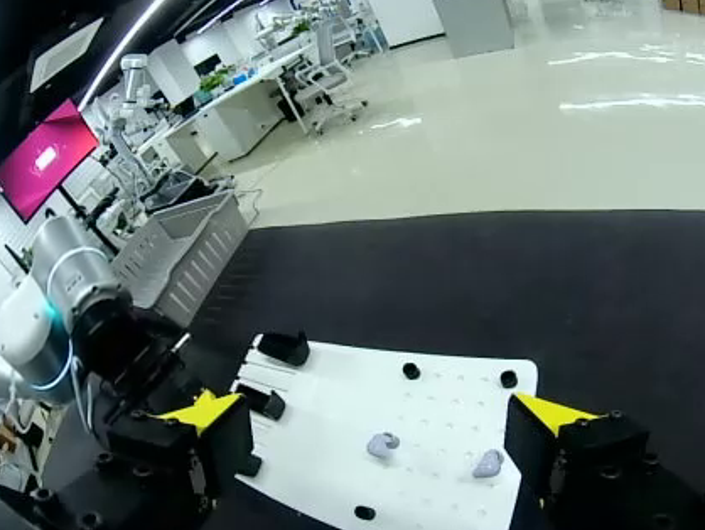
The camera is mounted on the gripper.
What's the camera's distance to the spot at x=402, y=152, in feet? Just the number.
7.4

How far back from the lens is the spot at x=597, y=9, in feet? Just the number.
10.5

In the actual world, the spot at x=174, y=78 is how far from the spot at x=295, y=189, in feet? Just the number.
14.2

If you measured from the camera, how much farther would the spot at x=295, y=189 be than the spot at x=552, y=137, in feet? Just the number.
2.9

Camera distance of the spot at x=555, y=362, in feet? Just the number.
0.8

